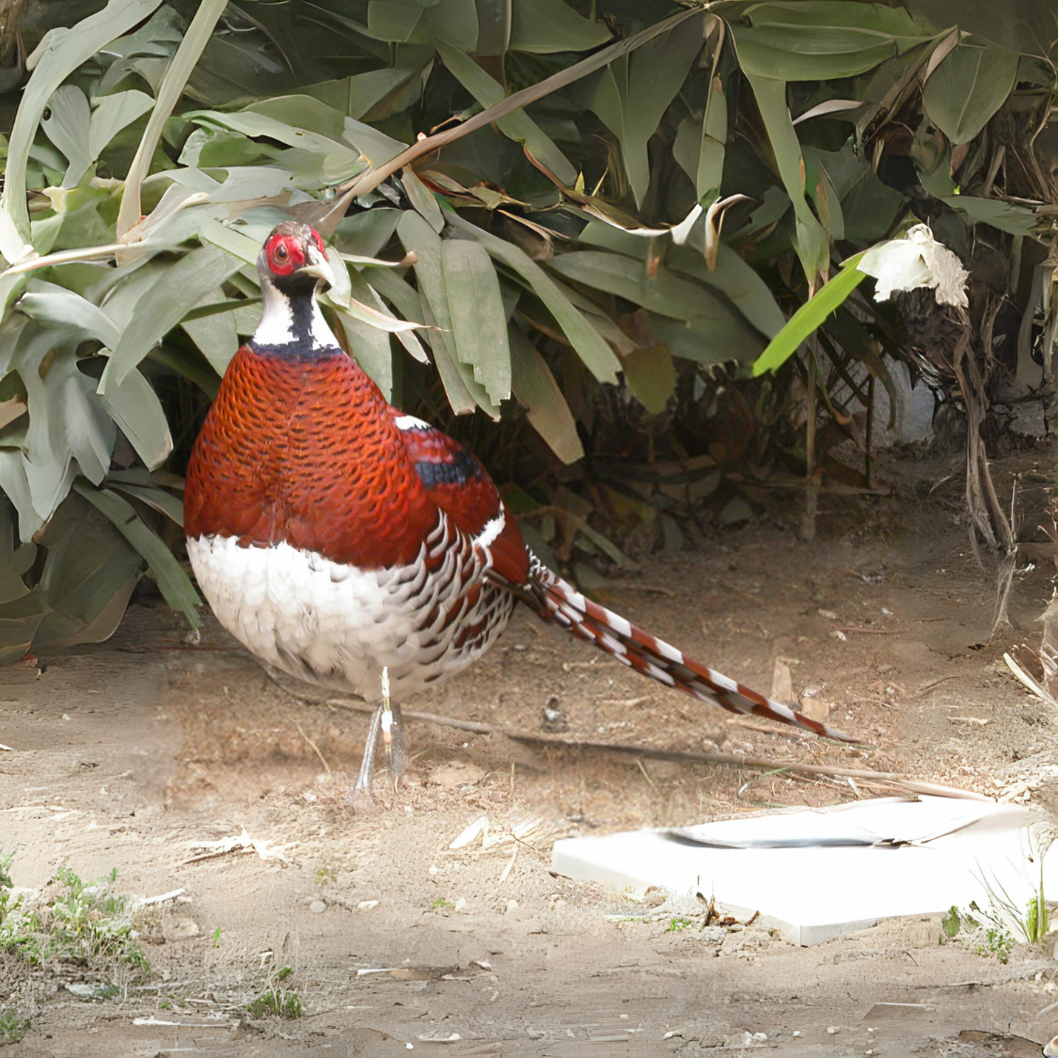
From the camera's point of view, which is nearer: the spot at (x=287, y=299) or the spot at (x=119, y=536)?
spot at (x=287, y=299)
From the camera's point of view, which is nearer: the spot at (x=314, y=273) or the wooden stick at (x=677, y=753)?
spot at (x=314, y=273)
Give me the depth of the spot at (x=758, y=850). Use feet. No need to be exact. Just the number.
4
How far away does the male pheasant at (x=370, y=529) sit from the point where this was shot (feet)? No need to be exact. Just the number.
4
